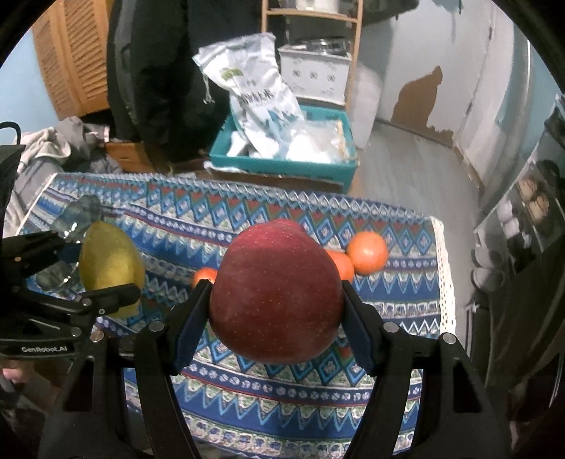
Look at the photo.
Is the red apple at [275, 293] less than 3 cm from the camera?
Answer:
No.
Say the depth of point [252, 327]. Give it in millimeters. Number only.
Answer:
78
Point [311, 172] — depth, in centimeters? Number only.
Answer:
48.1
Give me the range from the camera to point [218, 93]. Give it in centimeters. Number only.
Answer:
49.3
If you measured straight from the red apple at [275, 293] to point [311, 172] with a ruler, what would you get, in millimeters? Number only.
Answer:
439
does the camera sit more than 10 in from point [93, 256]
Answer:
No.
